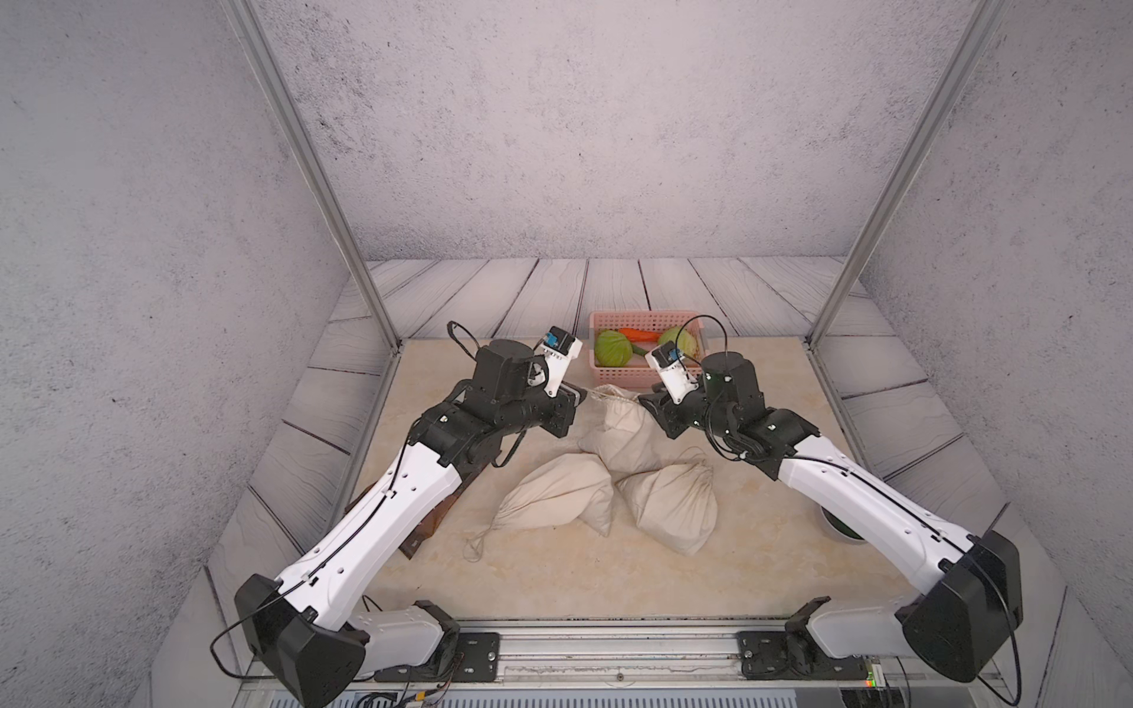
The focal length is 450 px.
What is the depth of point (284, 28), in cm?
73.9
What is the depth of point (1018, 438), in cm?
69.2
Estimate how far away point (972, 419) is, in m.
0.775
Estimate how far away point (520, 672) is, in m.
0.735
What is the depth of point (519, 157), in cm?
90.8
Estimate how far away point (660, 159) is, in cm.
90.7
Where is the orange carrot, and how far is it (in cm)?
(632, 333), 123.1 cm
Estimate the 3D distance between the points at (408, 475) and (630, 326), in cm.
86.8
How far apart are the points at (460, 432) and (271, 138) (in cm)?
71.0
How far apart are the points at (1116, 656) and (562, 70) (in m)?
1.170
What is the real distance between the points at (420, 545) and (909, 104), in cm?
124.6
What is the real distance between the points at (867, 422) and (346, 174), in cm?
129.7
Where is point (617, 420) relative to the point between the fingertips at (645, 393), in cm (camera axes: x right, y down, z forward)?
-5.0, 4.7, -0.8
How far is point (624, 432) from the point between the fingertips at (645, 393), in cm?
8.1
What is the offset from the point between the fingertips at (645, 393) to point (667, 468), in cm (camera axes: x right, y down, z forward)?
5.5, 15.0, 7.8
